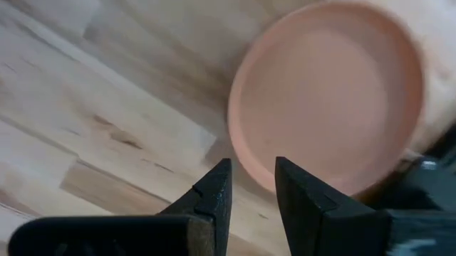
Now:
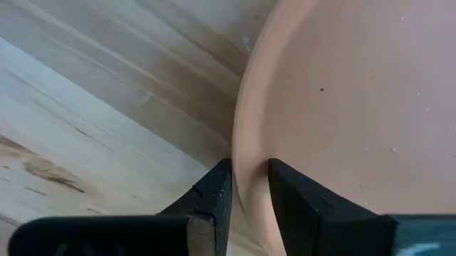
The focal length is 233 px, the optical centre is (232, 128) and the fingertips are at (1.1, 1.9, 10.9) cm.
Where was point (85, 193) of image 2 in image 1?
[143, 149]
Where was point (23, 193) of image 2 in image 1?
[106, 151]
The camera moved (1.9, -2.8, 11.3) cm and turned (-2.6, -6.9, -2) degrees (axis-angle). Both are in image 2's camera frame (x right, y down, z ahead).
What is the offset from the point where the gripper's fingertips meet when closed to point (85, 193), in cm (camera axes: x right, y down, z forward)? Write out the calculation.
Match in image 1: (143, 149)
Lens distortion: small
With the camera's turn undone = (143, 149) rotated by (2.6, 6.9, 2) degrees = (174, 135)
Disparity in x = 174 - 85 = 89 px
Pixels from centre = 174 - 232 = -58 px
Depth = (focal length × move right - pixels from centre × move ahead) / disparity = (233 × 1.9 - (-58) × 11.3) / 89 = (442.7 - (-655.4)) / 89 = 1098.1 / 89 = 12.3 cm
Right of the camera = (x - centre x) × depth / focal length = (85 - 232) × 12.3 / 233 = -7.8 cm
Down from the camera = (y - centre y) × depth / focal length = (193 - 128) × 12.3 / 233 = 3.4 cm
From the fingertips = (right, down, depth) - fingertips = (-7.8, 3.4, 12.3) - (1.1, 1.9, 10.9) = (-8.9, 1.5, 1.4) cm
Between the fingers? no
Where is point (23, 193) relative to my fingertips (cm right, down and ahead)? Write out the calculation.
Match in image 1: (106, 151)
Lens distortion: small
With the camera's turn undone = (106, 151) rotated by (2.6, 6.9, 2) degrees = (140, 136)
Disparity in x = 140 - 23 = 117 px
Pixels from centre = 140 - 232 = -92 px
Depth = (focal length × move right - pixels from centre × move ahead) / disparity = (233 × 1.9 - (-92) × 11.3) / 117 = (442.7 - (-1039.6)) / 117 = 1482.3 / 117 = 12.7 cm
Right of the camera ≈ -11.6 cm
Down from the camera ≈ 3.6 cm
From the fingertips = (right, down, depth) - fingertips = (-11.6, 3.6, 12.7) - (1.1, 1.9, 10.9) = (-12.7, 1.7, 1.8) cm
Between the fingers? no
